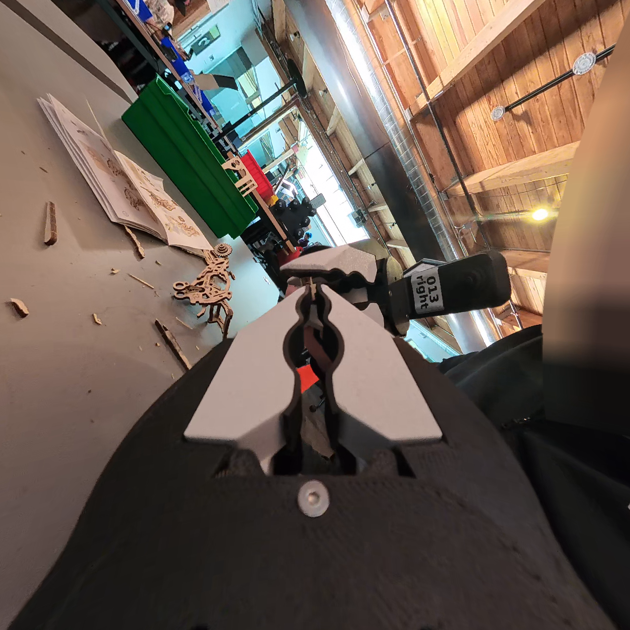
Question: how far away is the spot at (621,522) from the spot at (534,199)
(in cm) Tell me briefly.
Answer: ~408 cm

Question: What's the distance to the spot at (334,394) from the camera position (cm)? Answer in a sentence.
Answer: I'd estimate 7 cm.

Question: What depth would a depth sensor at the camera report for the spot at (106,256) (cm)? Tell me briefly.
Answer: 24 cm from the camera.

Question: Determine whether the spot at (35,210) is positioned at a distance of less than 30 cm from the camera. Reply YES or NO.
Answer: YES.

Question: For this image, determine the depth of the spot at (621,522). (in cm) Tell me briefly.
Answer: Maybe 17 cm.

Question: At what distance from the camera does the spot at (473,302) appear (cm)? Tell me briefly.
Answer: 21 cm, roughly.

